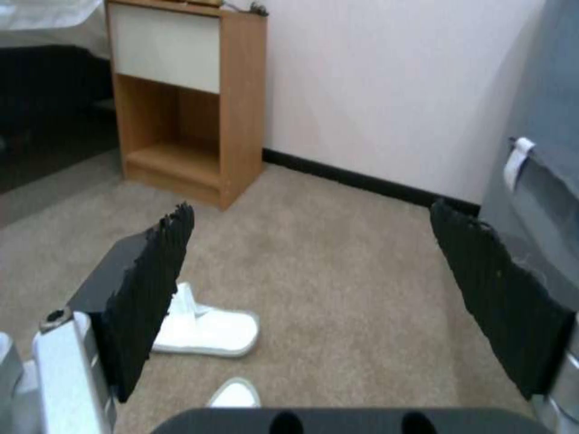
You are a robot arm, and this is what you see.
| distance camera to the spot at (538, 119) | 75.4 cm. |
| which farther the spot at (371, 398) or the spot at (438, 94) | The spot at (438, 94). |
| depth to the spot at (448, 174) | 105.8 cm. |
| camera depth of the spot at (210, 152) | 112.2 cm. |
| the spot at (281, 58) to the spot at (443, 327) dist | 88.2 cm. |
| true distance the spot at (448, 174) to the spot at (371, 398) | 77.7 cm. |
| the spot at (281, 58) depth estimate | 112.5 cm. |
